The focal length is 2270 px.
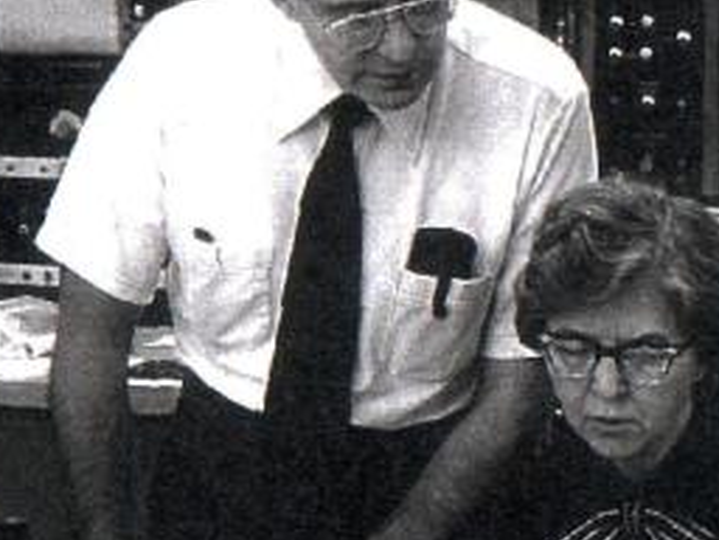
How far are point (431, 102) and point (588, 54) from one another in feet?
5.53

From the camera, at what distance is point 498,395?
2.20 meters

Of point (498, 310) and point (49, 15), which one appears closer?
point (498, 310)

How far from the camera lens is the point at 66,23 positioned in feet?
13.3

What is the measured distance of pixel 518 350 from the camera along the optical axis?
7.28ft

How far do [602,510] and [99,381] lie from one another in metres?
0.53

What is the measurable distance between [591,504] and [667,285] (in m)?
0.23

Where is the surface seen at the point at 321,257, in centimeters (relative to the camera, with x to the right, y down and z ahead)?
(-4, -1, 221)

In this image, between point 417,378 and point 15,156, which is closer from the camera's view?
point 417,378

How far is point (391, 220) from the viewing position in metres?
2.22

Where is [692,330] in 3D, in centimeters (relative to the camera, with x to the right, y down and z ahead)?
(29, 5, 197)

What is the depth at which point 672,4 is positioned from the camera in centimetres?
386

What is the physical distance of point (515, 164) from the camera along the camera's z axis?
223 centimetres

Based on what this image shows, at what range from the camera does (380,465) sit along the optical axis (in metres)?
2.25

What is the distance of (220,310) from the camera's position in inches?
89.2

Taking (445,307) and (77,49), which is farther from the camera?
(77,49)

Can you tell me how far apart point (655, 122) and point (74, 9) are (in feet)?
3.42

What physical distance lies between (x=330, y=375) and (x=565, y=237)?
0.33m

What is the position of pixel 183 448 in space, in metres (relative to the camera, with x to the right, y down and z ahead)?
(-0.18, 0.18, 2.32)

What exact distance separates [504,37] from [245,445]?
1.57 ft

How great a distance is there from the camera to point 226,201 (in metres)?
2.25
